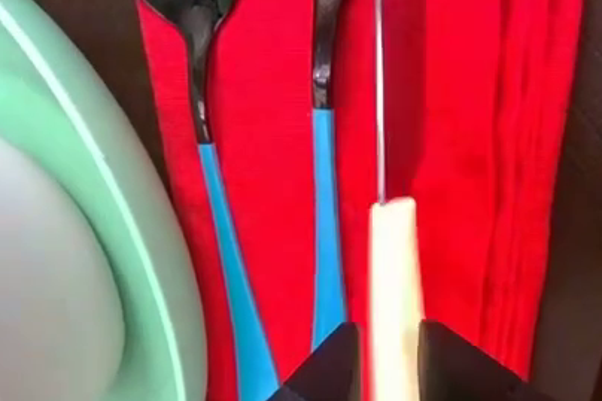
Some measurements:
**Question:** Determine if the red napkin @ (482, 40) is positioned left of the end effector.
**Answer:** No

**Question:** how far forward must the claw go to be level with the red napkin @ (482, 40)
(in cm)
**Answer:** Approximately 1.4 centimeters.

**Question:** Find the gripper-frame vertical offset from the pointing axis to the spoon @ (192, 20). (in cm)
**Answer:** The up/down offset of the spoon @ (192, 20) from the tool axis, in the tool frame, is 7.0 centimeters up.

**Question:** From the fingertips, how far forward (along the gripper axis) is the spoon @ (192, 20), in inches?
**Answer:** Something like 1.9 inches.

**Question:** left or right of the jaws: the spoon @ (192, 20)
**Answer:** Pretty sure it's left.

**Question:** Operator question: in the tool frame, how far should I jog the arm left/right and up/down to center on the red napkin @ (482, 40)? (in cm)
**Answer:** It's 1.9 centimeters to the right and 6.3 centimeters up in the gripper's frame.

